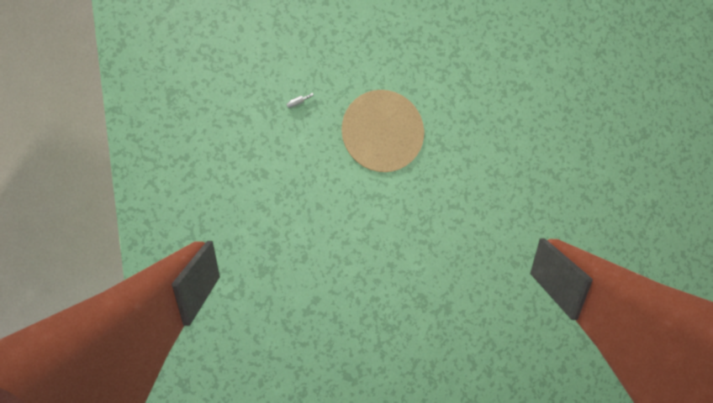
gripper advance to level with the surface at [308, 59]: 33 centimetres.
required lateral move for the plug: Left.
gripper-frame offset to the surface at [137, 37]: 25 centimetres left, 9 centimetres up and 32 centimetres forward.
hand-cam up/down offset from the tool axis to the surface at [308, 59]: 7 centimetres up.
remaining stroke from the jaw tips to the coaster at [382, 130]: 29 centimetres.
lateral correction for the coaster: Right.
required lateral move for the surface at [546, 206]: Right.
